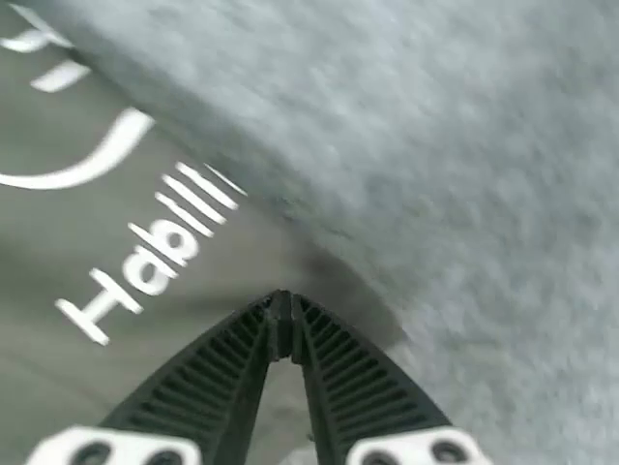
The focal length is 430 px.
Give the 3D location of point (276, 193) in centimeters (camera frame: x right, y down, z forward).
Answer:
(-1.6, -1.5, 16.0)

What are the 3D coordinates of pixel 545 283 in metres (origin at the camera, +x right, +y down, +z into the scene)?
(0.091, 0.020, 0.176)

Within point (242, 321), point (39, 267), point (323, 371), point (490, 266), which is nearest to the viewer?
point (323, 371)

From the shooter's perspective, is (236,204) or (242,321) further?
(236,204)

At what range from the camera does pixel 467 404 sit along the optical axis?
18.7cm

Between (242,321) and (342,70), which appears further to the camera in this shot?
(342,70)

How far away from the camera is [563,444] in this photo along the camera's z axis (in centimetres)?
19.6

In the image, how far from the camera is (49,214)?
0.14 m

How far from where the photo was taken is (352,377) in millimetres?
96

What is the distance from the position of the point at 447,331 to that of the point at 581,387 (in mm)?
68

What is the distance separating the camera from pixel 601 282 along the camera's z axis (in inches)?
7.00

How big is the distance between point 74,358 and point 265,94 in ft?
0.38

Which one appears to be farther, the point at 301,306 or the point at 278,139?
the point at 278,139

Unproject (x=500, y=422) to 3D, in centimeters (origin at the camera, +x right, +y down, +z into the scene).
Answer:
(7.9, 8.2, 19.0)

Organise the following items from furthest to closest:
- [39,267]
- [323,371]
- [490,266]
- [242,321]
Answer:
[490,266] → [39,267] → [242,321] → [323,371]

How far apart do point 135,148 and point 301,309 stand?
3.12 inches

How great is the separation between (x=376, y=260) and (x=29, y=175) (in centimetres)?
12.3

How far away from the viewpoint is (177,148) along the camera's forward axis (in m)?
0.15

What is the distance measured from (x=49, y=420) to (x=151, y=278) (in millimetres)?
68

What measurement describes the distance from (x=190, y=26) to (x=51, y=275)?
0.313 feet

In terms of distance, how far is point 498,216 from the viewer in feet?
0.55

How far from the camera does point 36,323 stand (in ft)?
0.50

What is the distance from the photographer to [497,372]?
0.18m
